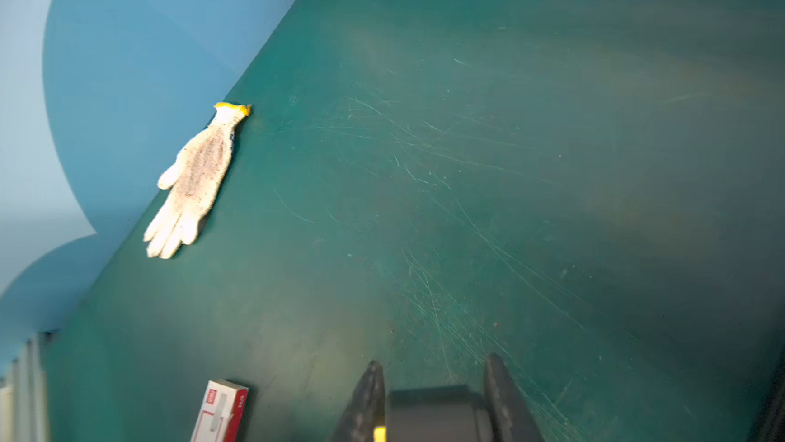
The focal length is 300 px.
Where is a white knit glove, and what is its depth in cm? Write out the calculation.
Pixel: (195, 174)
Edges: (160, 256), (221, 102)
Size in pixels = √((221 − 160)² + (256 − 102)²) = 166 px
Actual size ≈ 22.2 cm
Depth = focal length × actual size ÷ size in pixels = 300 × 22.2 ÷ 166 = 40.1 cm
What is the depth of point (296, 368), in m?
0.25
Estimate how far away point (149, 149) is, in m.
0.49
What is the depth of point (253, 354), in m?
0.28
